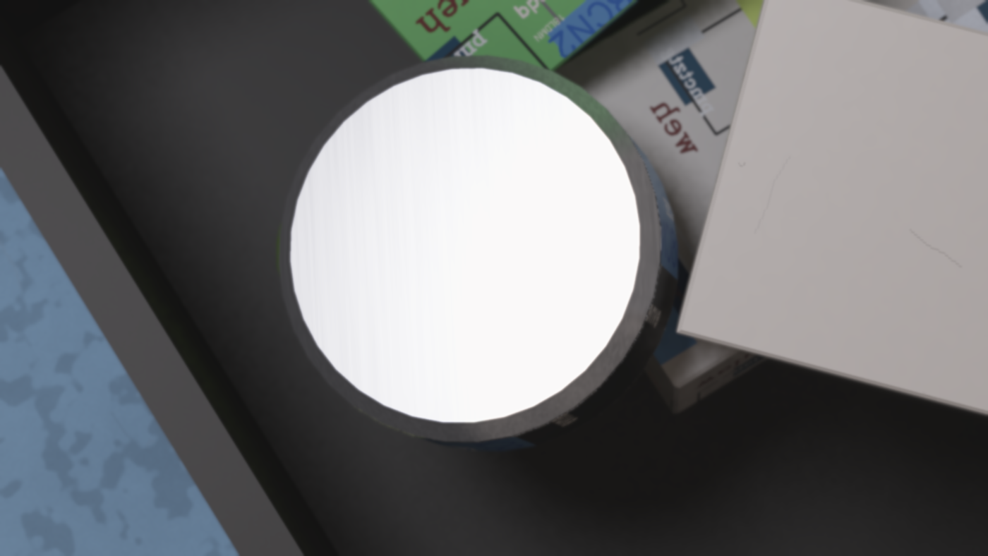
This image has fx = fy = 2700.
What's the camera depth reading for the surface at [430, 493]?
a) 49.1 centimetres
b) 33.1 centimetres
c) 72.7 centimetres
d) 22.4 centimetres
c)
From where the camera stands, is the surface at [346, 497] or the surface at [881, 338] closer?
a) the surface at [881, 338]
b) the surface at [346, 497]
a)
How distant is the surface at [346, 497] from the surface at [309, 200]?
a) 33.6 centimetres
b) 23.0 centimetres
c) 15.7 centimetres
c)
